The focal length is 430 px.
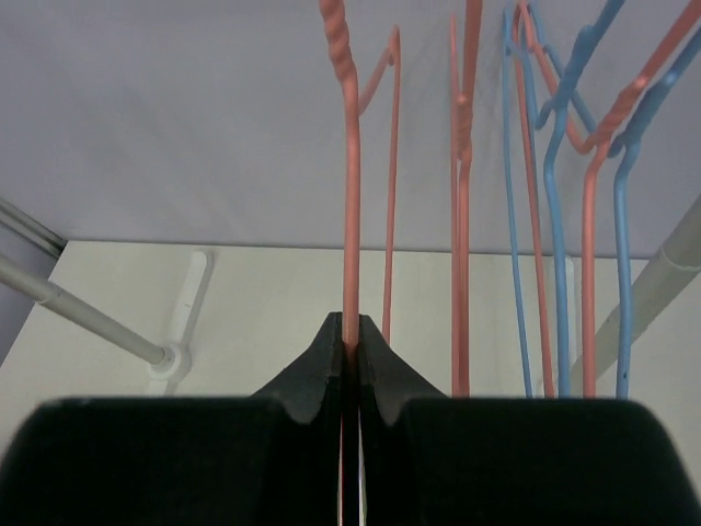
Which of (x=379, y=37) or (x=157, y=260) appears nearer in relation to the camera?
(x=379, y=37)

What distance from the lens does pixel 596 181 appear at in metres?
0.464

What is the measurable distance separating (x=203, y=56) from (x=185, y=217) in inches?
12.62

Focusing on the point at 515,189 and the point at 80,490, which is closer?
the point at 80,490

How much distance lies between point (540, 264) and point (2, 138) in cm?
73.6

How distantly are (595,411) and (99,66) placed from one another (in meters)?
0.521

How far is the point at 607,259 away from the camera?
59.3 cm

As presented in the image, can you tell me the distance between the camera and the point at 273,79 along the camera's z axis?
1.341 ft

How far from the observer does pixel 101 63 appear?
1.374ft

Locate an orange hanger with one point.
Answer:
(351, 219)

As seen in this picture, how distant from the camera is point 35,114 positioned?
502 mm

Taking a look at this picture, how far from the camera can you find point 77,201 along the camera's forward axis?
67.3 centimetres

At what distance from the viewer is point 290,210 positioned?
0.607m

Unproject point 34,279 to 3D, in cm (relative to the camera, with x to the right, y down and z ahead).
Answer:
(-29.6, 1.1, 39.1)

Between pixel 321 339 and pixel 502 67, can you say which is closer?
pixel 321 339

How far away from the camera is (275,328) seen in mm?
635

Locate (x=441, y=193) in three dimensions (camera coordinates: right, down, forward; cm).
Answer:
(10.7, -9.1, 52.7)

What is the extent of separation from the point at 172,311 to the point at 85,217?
22.8cm
